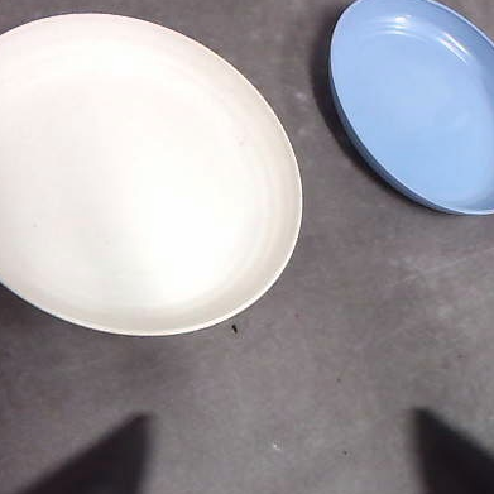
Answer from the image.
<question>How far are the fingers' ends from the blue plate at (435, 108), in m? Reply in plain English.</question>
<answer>Distance from the claw tips to the blue plate at (435, 108) is estimated at 0.421 m.</answer>
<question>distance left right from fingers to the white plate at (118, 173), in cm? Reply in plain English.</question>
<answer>Lining my fingers up with the white plate at (118, 173) takes a sideways move of 10.0 cm to the left.</answer>
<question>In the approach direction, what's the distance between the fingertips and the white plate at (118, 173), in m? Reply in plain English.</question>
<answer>The white plate at (118, 173) lies ahead of the gripper tips, along the gripper axis, by 0.242 m.</answer>
